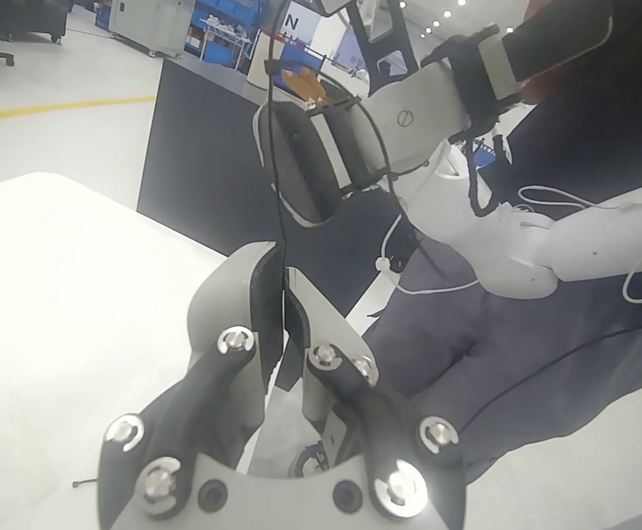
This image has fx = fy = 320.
What's the z-distance of pixel (350, 382) from the camera in centimeters? Reply in plain English.
Around 8.2 centimeters.

Is pixel (417, 464) nearer to the point the photo was taken from than pixel (517, 316)? Return a boolean.
True

Need the farther of pixel (500, 72) and pixel (167, 249) from the camera. Reply in plain English.
Pixel (167, 249) is the farther one.

what depth is pixel (484, 0) at
Measure in centimeters. Reply in plain English.
It's 560.6 centimeters away.

